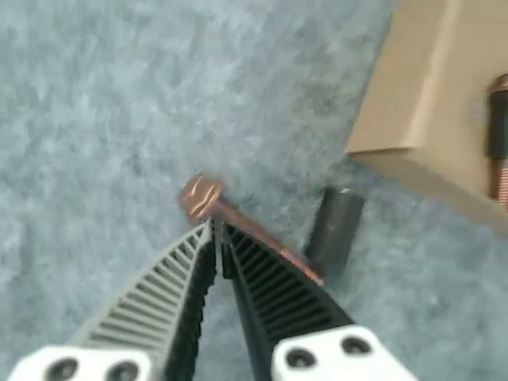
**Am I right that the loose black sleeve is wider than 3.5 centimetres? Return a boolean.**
false

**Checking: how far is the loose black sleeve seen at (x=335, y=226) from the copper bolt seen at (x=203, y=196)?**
about 5.8 centimetres

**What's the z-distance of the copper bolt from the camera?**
about 13.3 centimetres

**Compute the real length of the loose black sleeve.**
about 3.9 centimetres

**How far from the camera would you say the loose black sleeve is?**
about 15.2 centimetres

